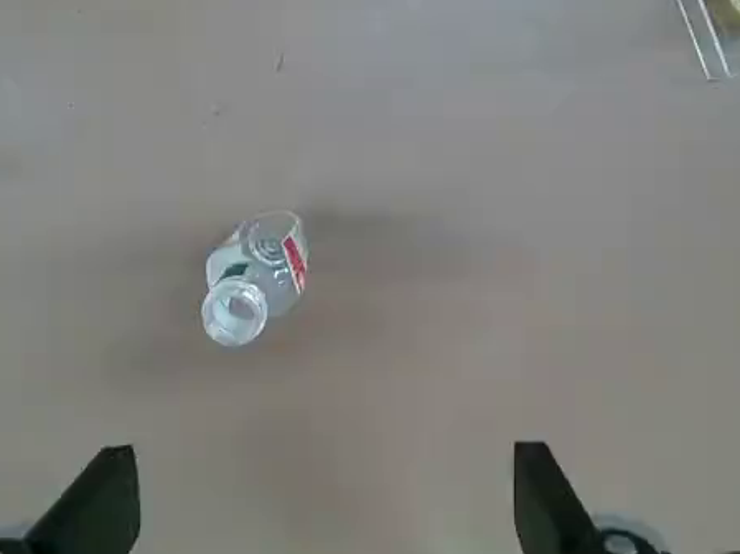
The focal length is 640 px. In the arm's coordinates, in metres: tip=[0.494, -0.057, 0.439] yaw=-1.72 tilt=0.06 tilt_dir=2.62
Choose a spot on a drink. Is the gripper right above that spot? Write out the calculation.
Drink: pixel (251, 277)
Going straight down, the gripper lands at: (369, 201)
Gap right in the image ≈ -0.077 m
Gap up in the image ≈ -0.028 m
Image right, in the arm's axes = (cos(yaw), sin(yaw)) = (cos(-1.72), sin(-1.72)) = (-0.149, -0.989)
Image up, in the arm's axes = (-sin(yaw), cos(yaw)) = (0.989, -0.149)
Move = gap right · image right + gap up · image up = -0.077 · (-0.149, -0.989) + (-0.028) · (0.989, -0.149) = (-0.016, 0.080) m
New position = tip + move = (0.494, -0.057) + (-0.016, 0.080) = (0.478, 0.023) m
Distance to move = √((-0.016)² + 0.080²) = 0.082 m
Lined up (within 0.02 m)? 0.082 ≥ 0.02, so no
